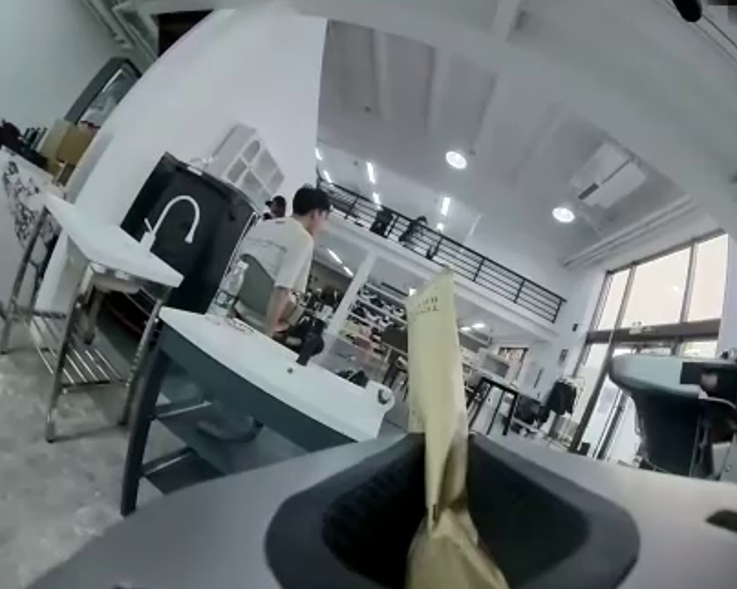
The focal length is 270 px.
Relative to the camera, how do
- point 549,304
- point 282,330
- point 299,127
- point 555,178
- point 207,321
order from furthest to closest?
point 549,304, point 555,178, point 299,127, point 282,330, point 207,321

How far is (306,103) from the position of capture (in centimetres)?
321.7

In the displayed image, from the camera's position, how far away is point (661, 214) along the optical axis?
297.8cm

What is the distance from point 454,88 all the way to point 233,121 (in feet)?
14.29

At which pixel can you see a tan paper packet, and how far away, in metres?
(430, 372), 0.103 metres

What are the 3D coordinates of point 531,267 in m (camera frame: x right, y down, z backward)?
(4.098, -0.725, -6.168)

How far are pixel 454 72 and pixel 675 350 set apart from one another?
634.5cm

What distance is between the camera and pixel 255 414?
657mm

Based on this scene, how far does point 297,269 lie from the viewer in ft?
4.57

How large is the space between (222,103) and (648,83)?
3.19 metres

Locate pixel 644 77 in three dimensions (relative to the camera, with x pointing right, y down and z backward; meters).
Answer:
(1.301, -1.175, -0.731)

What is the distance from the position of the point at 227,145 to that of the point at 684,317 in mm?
6515

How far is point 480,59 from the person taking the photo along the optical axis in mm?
1241

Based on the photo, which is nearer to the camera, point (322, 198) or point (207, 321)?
point (207, 321)

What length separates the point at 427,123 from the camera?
5617 millimetres

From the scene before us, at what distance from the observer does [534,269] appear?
6.14m

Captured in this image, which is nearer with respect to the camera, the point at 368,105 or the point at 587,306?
the point at 587,306

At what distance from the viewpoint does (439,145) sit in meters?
5.89
